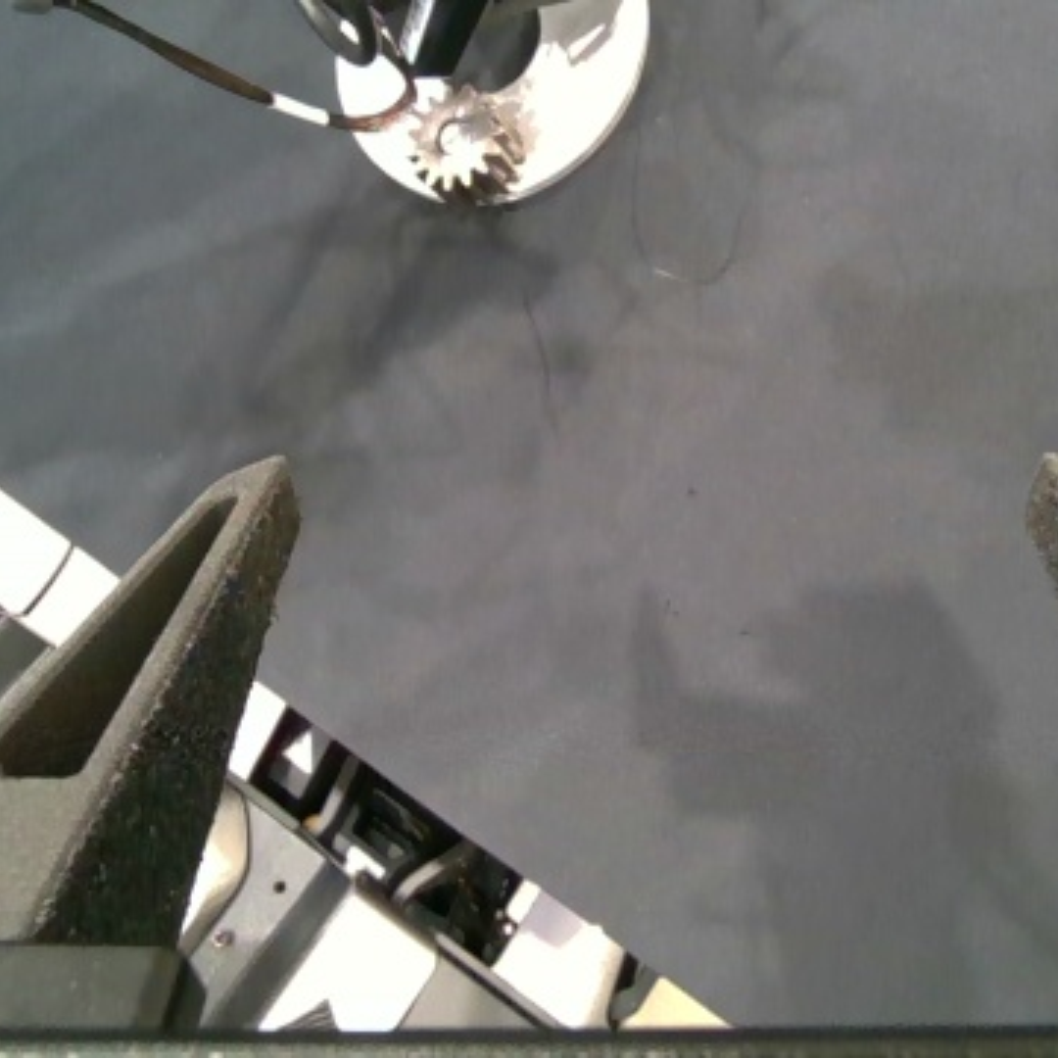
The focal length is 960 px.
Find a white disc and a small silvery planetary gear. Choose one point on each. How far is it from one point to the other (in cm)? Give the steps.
White disc: pixel (577, 83), depth ≈ 39.0 cm
Small silvery planetary gear: pixel (465, 136), depth ≈ 38.7 cm
Offset in the image plane ≈ 5.1 cm
Depth offset = 39.0 − 38.7 = 0.3 cm
Distance = √(offset in the image plane² + depth offset²) = √(5.1² + 0.3²) = 5.1 cm
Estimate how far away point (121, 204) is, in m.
0.454
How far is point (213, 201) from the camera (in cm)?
44.0
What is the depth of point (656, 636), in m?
0.374
